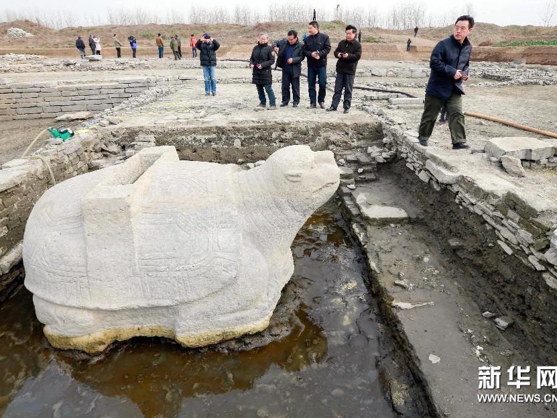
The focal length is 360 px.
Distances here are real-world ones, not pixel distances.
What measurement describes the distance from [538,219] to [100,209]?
345cm

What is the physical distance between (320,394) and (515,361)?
1.52m

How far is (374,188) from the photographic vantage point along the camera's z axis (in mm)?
5694

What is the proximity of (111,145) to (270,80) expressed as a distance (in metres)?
3.61

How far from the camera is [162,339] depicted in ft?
10.6

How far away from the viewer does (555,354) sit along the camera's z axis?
258cm

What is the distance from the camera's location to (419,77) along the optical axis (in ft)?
44.8

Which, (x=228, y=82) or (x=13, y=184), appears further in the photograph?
(x=228, y=82)

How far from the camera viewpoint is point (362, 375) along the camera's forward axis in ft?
9.62

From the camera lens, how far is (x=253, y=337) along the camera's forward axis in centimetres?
323

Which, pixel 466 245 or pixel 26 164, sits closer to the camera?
pixel 466 245

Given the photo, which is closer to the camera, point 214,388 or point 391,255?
point 214,388

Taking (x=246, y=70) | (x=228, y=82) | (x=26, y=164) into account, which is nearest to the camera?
(x=26, y=164)

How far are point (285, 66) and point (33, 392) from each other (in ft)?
23.1

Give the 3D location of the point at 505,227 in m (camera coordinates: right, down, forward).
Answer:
(2.06, 0.16, 3.24)

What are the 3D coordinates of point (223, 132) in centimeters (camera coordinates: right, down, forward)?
(-104, -145, 673)

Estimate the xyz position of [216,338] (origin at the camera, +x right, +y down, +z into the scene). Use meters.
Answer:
(-0.53, 1.11, 3.06)

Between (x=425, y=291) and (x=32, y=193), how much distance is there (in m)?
4.77

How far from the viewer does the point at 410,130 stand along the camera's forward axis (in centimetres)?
597

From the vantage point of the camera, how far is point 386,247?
13.8ft

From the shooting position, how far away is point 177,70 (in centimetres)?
1669

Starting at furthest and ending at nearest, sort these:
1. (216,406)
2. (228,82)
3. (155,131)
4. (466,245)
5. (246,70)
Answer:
(246,70) > (228,82) > (155,131) > (466,245) > (216,406)

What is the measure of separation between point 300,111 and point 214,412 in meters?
6.38
